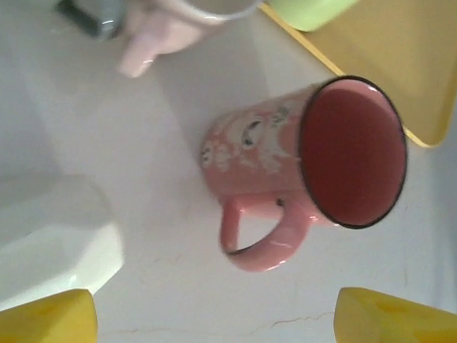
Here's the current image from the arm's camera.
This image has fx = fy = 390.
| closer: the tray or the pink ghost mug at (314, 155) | pink ghost mug |
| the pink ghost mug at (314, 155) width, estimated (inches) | 3.0 |
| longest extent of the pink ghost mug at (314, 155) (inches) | 5.1 |
